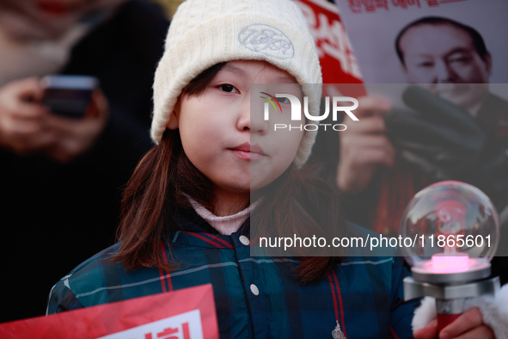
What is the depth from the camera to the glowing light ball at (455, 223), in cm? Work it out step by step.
Opposite edges: (399, 224), (499, 224)
Actual size across the view ≈ 9.5 cm
Apparent size = 499 - 399 = 100 px
Focal length ≈ 1930 px
Distance = focal length × actual size / apparent size = 1930 × 9.5 / 100 = 183.3 cm
